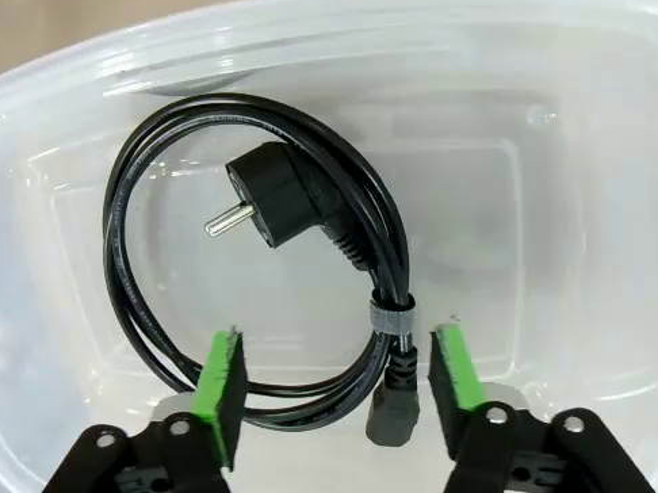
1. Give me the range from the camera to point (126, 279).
around 22.5 cm
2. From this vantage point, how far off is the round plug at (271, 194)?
around 17.4 cm
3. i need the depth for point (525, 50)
around 18.4 cm
